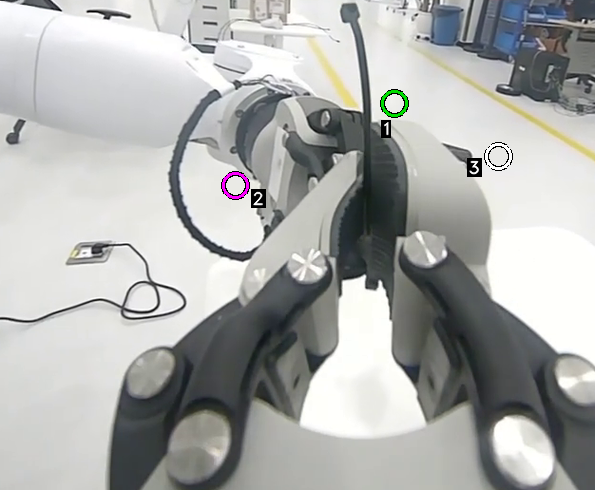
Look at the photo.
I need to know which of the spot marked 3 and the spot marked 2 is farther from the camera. The spot marked 3
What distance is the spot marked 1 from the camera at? 3.20m
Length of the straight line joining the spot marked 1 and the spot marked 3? 1.04m
